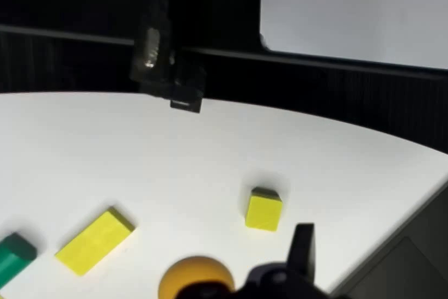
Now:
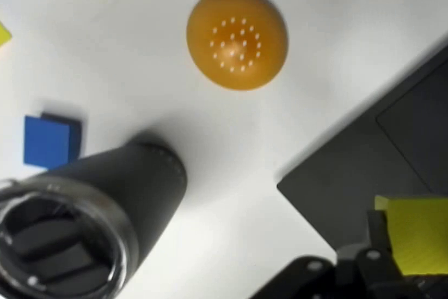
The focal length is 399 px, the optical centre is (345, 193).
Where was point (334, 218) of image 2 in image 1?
out of view
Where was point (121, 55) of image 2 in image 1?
out of view
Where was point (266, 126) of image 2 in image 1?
out of view
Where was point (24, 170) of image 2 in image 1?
out of view
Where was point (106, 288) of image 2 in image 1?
out of view
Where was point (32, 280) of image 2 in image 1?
out of view
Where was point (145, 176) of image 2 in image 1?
out of view
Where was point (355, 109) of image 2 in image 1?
out of view
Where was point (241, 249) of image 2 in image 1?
out of view
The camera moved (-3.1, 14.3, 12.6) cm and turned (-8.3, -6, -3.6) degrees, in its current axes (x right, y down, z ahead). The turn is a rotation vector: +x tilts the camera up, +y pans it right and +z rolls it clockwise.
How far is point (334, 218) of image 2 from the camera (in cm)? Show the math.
In image 1: out of view, so can't triangulate
Depth: about 34.7 cm
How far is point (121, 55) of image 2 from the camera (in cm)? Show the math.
In image 1: out of view, so can't triangulate
Depth: about 28.3 cm
